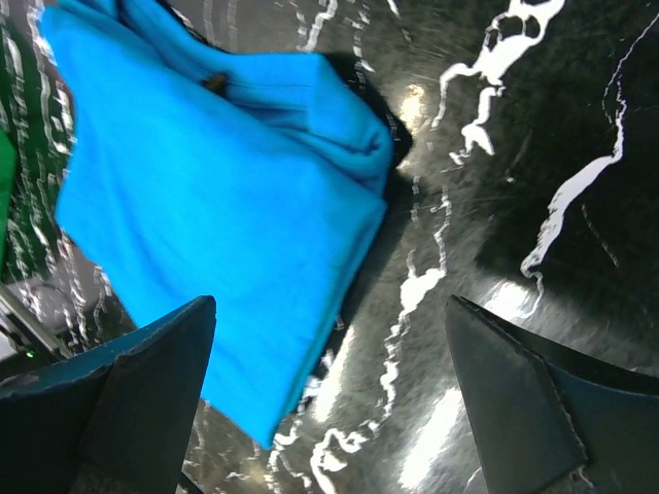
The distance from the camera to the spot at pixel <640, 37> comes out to 11 centimetres.
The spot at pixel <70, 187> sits 27 centimetres from the camera.
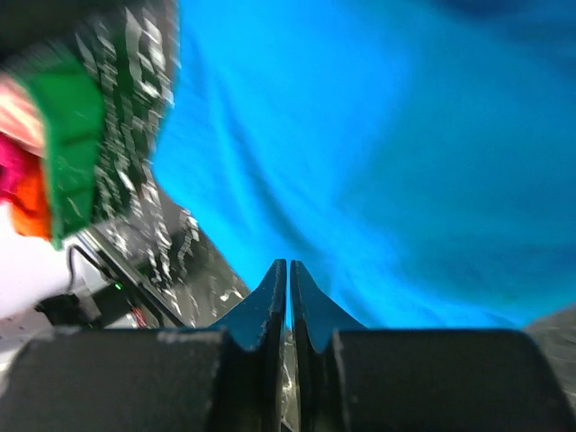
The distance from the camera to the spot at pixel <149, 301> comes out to 54 centimetres.
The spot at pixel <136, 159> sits 35 centimetres from the camera.
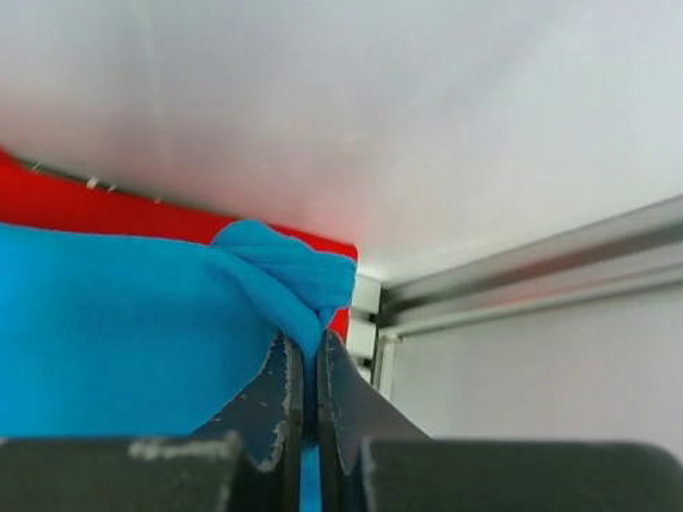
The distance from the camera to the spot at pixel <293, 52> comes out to 17 centimetres.
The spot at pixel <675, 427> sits 21 centimetres from the camera.
